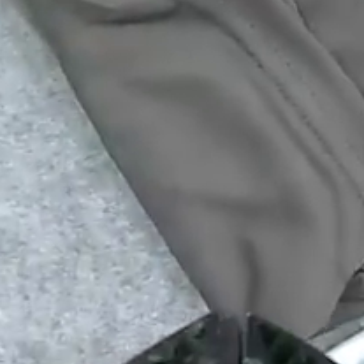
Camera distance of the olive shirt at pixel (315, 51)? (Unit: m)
0.238 m
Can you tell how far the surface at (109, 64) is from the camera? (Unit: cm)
23.7 cm
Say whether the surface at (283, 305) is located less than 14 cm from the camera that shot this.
No
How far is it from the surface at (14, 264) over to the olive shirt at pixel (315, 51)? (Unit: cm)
11.3 cm
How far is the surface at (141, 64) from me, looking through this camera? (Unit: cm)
23.7 cm
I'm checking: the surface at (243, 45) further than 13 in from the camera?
No
